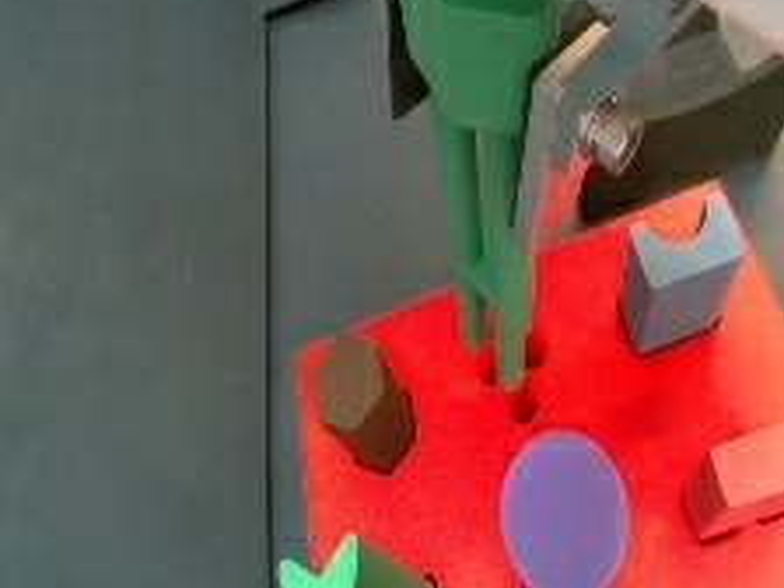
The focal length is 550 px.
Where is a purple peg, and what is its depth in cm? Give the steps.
Pixel: (565, 505)
Opposite edges: (502, 532), (628, 532)
Apparent size = 628 - 502 = 126 px
Actual size ≈ 3.1 cm
Depth = focal length × actual size / apparent size = 550 × 3.1 / 126 = 13.5 cm
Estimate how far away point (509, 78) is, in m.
0.12
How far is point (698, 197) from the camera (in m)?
0.28
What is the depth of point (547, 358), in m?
0.26
